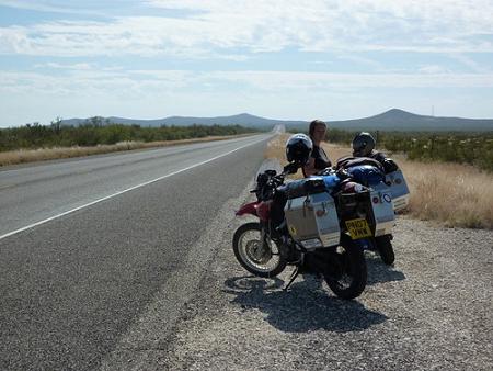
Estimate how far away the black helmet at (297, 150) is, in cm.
653.5
